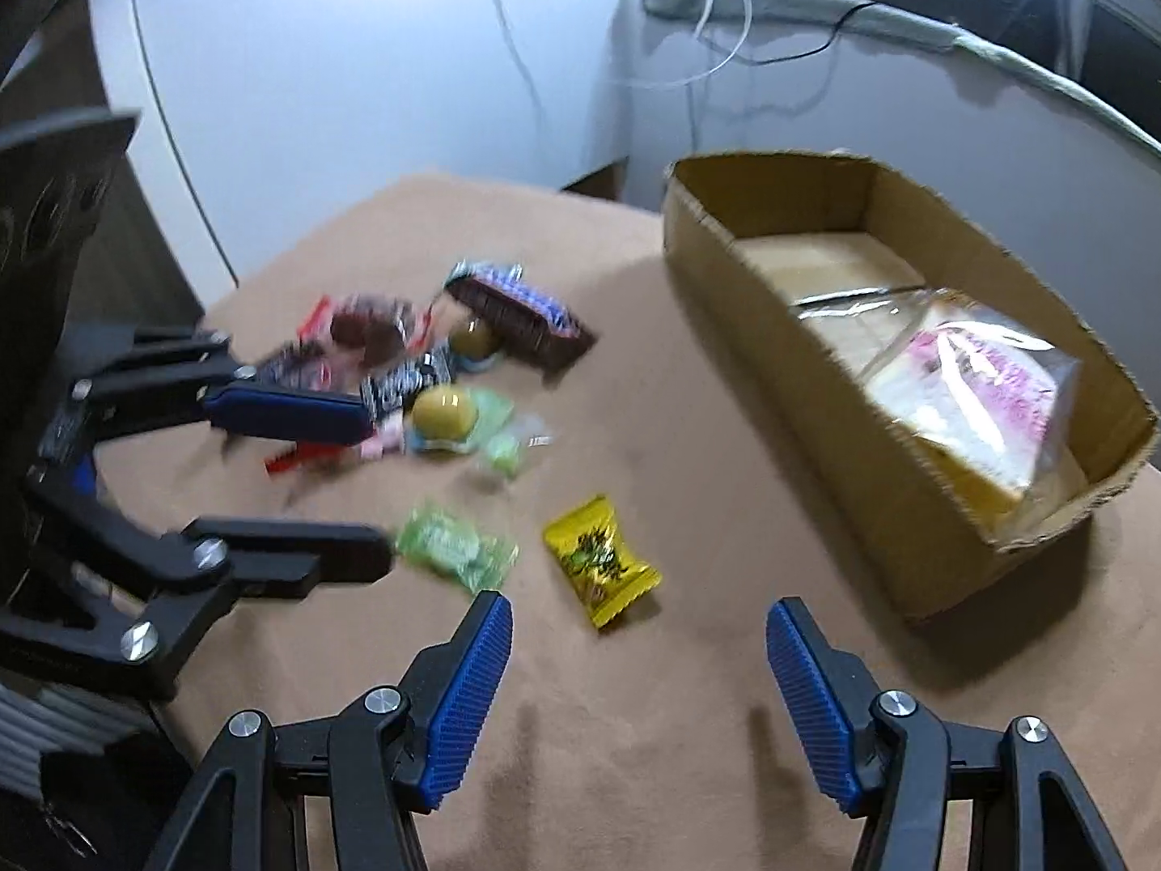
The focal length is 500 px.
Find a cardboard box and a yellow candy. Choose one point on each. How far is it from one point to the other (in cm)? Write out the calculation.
Cardboard box: at (925, 543), depth ≈ 13.2 cm
Yellow candy: at (445, 411), depth ≈ 20.6 cm
Gap across the image ≈ 17.8 cm
Depth gap = 20.6 − 13.2 = 7.4 cm
Straight-line distance = √(gap across the image² + depth gap²) = √(17.8² + 7.4²) = 19.3 cm
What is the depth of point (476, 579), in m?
0.176
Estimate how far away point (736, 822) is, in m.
0.127
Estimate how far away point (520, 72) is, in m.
0.452
